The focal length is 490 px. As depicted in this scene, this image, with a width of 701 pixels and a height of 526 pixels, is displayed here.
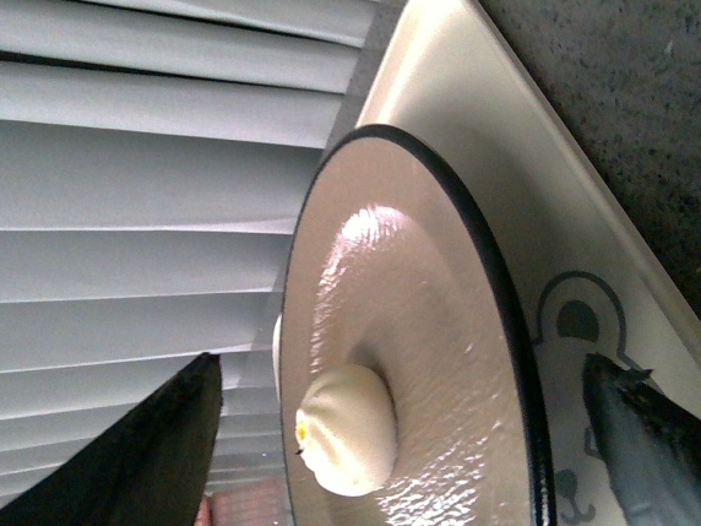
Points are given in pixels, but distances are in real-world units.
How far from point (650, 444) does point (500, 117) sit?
0.415 ft

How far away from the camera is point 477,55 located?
18.8 cm

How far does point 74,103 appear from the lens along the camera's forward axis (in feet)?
0.896

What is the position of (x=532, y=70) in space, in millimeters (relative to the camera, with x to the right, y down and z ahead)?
(62, -65, 164)

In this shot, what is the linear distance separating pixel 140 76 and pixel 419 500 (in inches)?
10.25

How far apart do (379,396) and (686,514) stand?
14.4 cm

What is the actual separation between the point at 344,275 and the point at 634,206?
0.471 ft

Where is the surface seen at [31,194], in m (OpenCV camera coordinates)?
(-0.226, -0.049, 0.342)

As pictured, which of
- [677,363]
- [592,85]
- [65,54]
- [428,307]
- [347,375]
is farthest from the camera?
[65,54]

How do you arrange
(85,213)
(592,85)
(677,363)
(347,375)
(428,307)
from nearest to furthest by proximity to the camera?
(677,363), (592,85), (428,307), (347,375), (85,213)

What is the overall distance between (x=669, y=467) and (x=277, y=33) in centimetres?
27.0

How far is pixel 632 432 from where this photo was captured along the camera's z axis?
0.083m

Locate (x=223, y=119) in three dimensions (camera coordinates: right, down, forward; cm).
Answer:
(-7.7, -8.7, 29.5)

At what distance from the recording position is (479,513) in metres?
0.153

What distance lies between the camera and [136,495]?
70 millimetres

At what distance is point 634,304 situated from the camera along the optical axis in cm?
12.6

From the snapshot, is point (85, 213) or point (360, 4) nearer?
point (360, 4)

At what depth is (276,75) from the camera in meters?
0.279

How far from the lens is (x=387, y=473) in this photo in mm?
207

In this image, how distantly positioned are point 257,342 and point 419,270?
0.454m

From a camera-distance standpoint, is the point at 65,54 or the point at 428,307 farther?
the point at 65,54

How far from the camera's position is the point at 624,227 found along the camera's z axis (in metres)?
0.129

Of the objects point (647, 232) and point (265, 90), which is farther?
point (265, 90)
